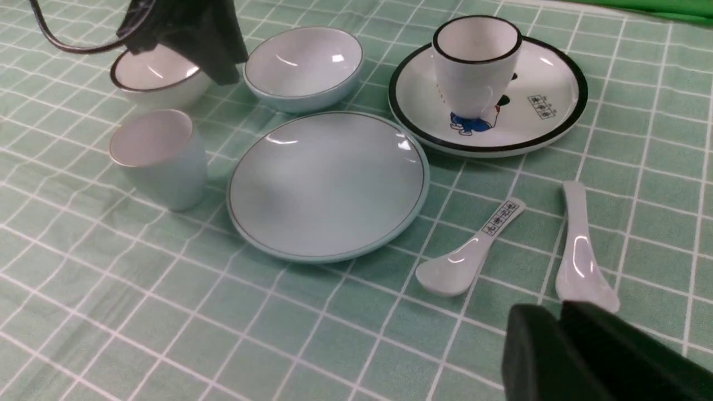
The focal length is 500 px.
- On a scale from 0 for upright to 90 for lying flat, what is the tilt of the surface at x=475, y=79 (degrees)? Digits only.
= 12
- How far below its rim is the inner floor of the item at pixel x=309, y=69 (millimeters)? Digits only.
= 38
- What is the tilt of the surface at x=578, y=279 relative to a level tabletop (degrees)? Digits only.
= 1
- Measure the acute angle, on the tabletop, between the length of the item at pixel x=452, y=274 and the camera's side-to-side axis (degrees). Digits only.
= 41
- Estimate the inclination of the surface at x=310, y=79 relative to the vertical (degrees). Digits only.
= 79
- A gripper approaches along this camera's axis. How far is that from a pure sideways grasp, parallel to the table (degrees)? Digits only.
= 49
